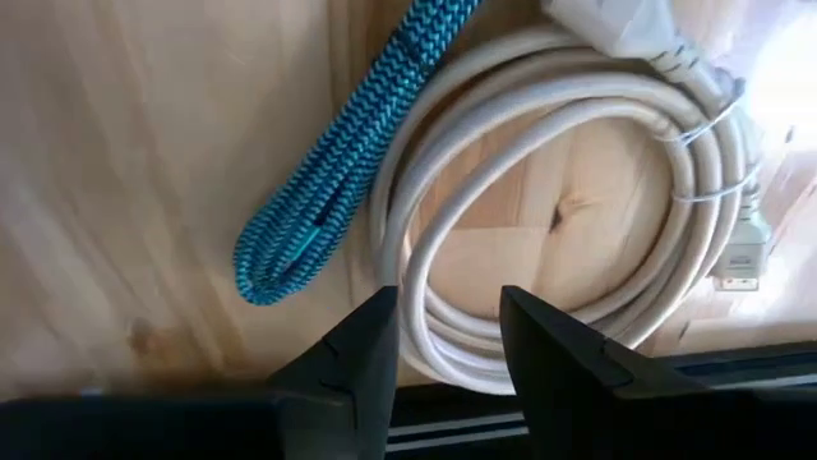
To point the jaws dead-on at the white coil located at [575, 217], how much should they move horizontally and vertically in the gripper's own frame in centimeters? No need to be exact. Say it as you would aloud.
right by five centimetres, up by zero centimetres
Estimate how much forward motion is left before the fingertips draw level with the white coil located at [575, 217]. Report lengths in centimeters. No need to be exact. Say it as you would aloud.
six centimetres
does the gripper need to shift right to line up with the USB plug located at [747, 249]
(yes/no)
yes
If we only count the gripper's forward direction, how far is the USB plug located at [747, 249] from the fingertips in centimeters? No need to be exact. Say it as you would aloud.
six centimetres
